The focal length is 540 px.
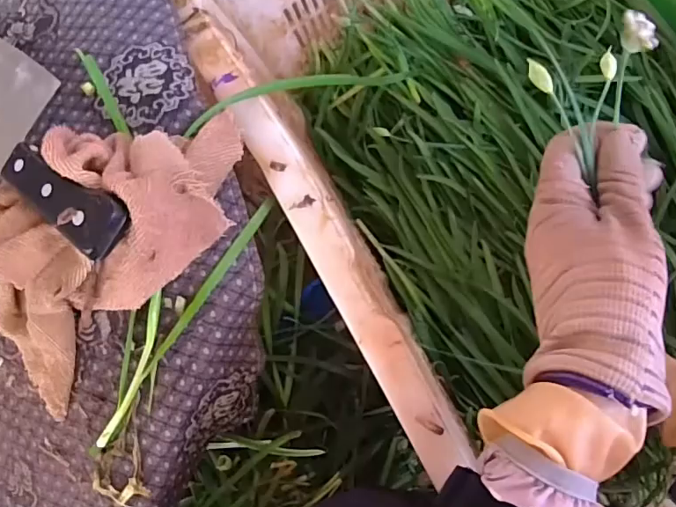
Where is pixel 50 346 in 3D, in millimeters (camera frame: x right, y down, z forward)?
(-162, 50, 273)

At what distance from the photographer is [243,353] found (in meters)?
0.303

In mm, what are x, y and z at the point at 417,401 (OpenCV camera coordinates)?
(43, 76, 275)

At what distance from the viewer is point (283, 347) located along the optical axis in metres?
0.500

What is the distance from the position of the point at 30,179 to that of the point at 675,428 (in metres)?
0.449

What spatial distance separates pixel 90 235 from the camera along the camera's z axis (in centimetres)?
24.1

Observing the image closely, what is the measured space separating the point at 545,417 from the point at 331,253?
0.475 feet

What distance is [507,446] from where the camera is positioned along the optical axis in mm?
196

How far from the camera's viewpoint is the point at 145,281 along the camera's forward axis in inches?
9.90

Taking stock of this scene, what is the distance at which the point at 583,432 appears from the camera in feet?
0.594

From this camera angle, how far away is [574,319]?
0.203 meters

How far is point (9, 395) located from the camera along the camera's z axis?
0.940 feet

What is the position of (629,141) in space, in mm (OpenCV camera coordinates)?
(144, -58, 236)

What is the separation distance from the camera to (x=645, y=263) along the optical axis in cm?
19.9
